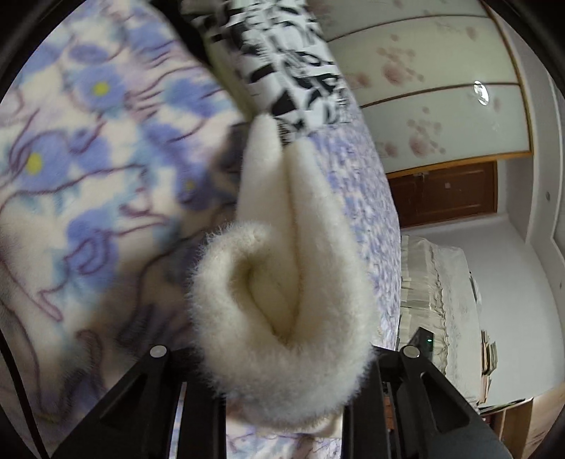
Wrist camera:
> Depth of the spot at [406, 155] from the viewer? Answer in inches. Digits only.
67.7
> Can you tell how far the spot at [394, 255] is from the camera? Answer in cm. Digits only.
96.5
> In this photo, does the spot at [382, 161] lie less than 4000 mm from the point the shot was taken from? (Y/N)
Y
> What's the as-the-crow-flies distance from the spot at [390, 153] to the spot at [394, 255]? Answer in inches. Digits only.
51.3
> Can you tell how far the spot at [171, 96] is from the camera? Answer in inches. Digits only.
5.4
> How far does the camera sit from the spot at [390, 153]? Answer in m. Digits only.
1.782
